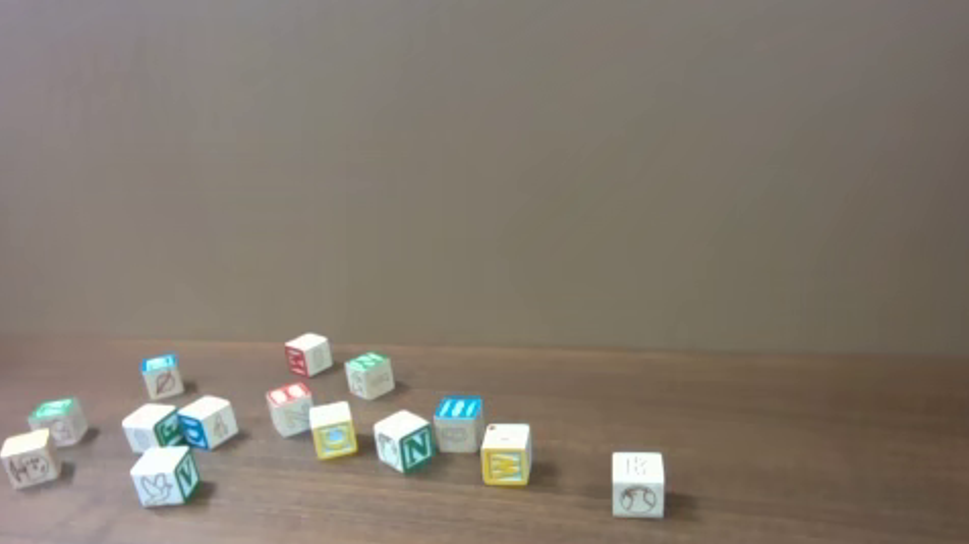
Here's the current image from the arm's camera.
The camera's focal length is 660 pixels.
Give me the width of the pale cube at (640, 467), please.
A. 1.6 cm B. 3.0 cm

B

